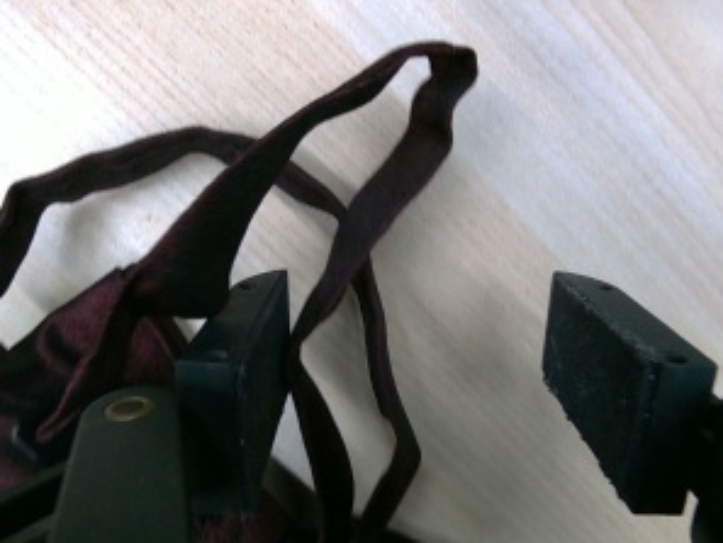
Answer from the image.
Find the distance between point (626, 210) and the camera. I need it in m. Its depth is about 0.117 metres.
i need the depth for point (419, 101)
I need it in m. Approximately 0.115 metres.
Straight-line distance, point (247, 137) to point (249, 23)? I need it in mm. Best guess: 24 millimetres.
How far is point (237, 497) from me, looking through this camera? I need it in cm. Somewhere near 6.9 centimetres.
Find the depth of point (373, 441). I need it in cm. It's about 12.4 centimetres away.
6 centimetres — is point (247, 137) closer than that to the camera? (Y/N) N
